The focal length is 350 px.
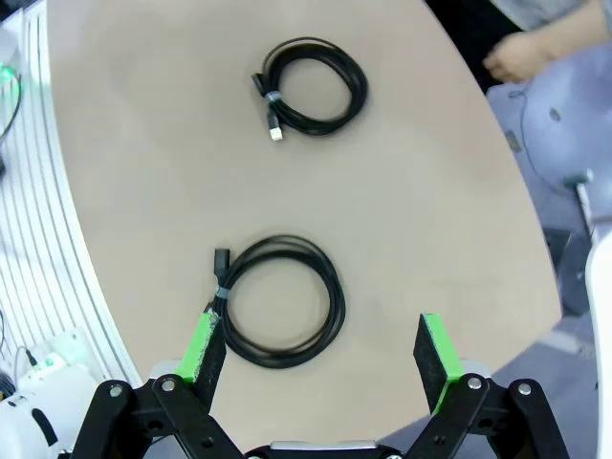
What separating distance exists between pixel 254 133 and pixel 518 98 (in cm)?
160.1

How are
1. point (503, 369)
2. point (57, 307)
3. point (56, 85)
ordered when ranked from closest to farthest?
1. point (56, 85)
2. point (57, 307)
3. point (503, 369)

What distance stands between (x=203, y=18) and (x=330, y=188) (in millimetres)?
314

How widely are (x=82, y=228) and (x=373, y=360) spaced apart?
413 millimetres

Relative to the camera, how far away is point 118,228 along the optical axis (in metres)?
0.394

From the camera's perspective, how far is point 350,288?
1.364ft

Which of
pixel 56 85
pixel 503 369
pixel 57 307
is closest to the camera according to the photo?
pixel 56 85

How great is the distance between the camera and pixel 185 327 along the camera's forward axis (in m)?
0.396

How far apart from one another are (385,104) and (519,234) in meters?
0.267

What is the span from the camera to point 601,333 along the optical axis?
1.483 ft

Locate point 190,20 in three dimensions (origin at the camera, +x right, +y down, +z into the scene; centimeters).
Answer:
(-17.0, -31.7, 41.6)

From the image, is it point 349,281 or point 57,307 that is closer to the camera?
point 349,281

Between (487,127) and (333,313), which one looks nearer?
(333,313)

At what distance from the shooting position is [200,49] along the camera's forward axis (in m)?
0.414

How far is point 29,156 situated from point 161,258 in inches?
17.44

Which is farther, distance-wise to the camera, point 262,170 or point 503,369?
point 503,369

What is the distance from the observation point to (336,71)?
0.427 metres

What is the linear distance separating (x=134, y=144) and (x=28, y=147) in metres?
0.368

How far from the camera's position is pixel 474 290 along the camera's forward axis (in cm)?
43.1

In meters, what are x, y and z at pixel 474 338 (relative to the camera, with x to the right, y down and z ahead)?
(0.230, 0.138, 0.429)

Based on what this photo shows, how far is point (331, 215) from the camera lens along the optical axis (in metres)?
0.418

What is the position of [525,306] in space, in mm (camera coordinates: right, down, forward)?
(322, 100, 438)

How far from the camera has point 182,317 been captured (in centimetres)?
39.6
